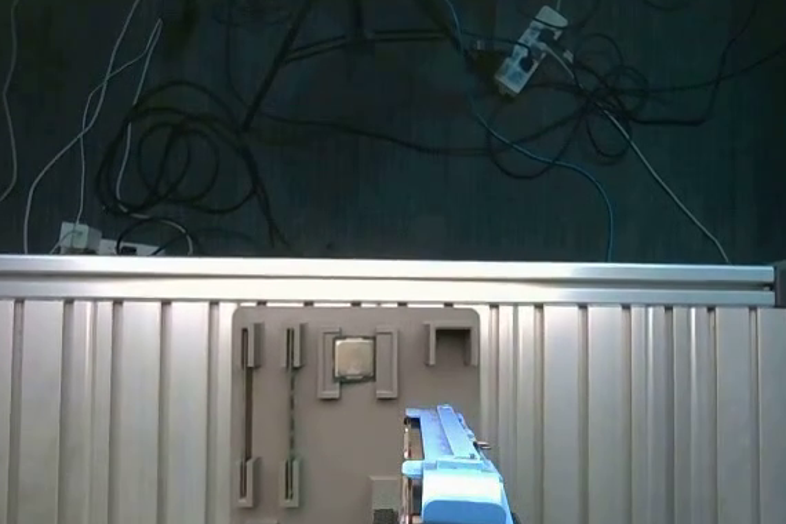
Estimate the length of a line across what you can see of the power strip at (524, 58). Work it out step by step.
Physical size ~ 24.4 cm
Edges: (502, 91), (556, 13)
Size in the image = sqrt((556 - 502)**2 + (91 - 13)**2) = 95 px
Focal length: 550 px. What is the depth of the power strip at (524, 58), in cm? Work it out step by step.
Distance = focal length * physical size / size in the image = 550 * 24.4 / 95 = 141.3 cm
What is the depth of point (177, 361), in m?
0.456
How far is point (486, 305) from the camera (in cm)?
47.8
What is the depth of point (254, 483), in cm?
43.6
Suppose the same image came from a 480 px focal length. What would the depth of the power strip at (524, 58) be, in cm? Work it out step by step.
Distance = focal length * physical size / size in the image = 480 * 24.4 / 95 = 123.3 cm
